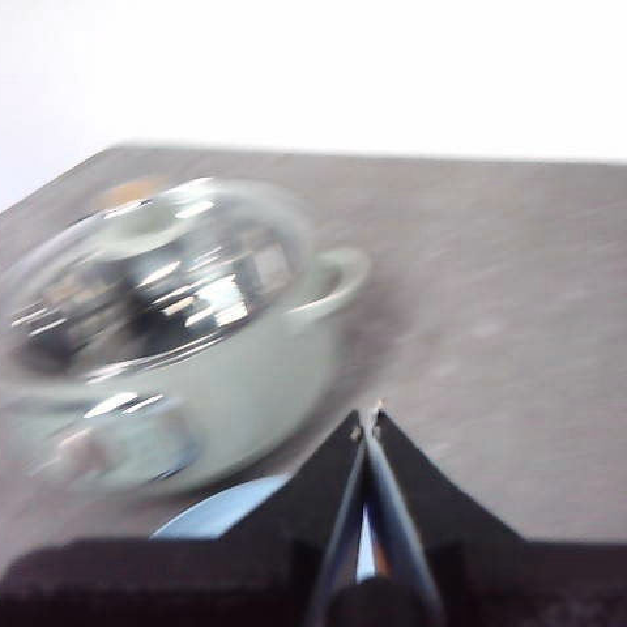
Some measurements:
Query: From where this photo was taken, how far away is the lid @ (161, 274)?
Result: 513 mm
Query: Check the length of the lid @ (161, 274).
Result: 221 mm
